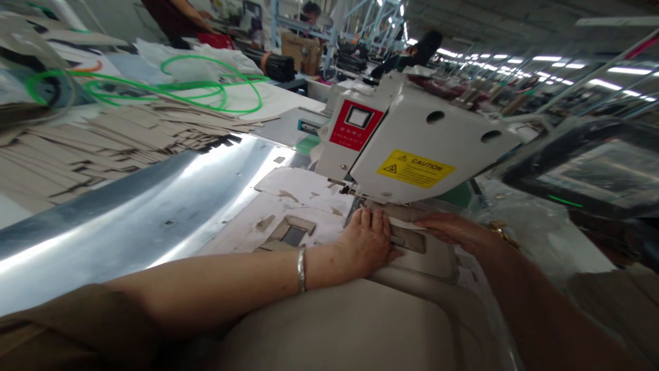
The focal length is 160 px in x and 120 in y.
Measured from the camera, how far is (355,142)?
16.7 centimetres

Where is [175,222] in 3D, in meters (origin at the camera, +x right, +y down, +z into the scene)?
(-0.233, 0.069, 0.243)

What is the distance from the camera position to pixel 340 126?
15.8 centimetres

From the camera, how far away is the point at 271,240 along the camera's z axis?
0.253m

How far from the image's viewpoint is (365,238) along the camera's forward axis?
235 millimetres

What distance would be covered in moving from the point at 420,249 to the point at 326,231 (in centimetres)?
18.0

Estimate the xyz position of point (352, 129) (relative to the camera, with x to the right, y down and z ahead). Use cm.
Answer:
(1.9, -7.3, 15.7)

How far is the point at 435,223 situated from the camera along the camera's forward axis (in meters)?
0.294

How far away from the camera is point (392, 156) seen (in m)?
0.162

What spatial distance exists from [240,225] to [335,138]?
22.7 centimetres

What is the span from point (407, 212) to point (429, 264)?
0.127 meters

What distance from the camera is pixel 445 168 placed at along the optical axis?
0.157 meters

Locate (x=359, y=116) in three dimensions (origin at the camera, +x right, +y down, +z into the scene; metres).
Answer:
(0.023, -0.082, 0.142)

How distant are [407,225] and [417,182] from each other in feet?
0.616

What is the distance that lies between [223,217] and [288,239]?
11.4 centimetres

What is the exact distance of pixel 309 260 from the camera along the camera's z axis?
0.187 metres

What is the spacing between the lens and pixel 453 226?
0.263m
